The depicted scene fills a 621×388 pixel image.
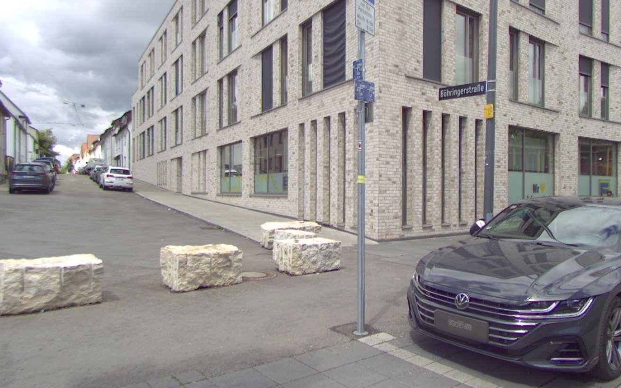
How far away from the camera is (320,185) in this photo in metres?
15.2

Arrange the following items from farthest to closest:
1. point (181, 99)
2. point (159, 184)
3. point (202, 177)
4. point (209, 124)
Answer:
point (159, 184) → point (181, 99) → point (202, 177) → point (209, 124)

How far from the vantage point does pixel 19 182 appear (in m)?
24.4

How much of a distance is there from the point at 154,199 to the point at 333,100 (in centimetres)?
1348

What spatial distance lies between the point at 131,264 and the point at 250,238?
159 inches

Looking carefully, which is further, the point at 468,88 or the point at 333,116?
the point at 333,116

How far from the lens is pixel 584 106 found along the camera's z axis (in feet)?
65.2

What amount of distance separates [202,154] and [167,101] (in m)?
10.4

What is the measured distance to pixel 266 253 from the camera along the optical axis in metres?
9.04

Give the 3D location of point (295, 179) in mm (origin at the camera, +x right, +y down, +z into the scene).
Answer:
(-543, -517, 16842)

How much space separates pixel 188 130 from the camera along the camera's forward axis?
30411mm

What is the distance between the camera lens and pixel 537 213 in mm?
6072

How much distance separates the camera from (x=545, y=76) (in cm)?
1805

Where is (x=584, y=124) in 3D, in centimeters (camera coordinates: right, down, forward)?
(1149, -278, 1952)

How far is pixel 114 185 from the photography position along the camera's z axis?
3441cm

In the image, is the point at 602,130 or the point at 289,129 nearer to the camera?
the point at 289,129

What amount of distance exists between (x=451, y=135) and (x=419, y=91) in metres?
1.91

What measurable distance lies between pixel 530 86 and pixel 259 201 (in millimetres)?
11436

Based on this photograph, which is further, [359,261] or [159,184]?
[159,184]

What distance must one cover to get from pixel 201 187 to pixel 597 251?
2558 centimetres

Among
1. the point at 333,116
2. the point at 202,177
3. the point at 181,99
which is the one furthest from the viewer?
the point at 181,99

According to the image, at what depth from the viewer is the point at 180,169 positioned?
111 ft

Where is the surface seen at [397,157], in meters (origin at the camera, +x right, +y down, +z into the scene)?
(2.37, -0.95, 12.73)
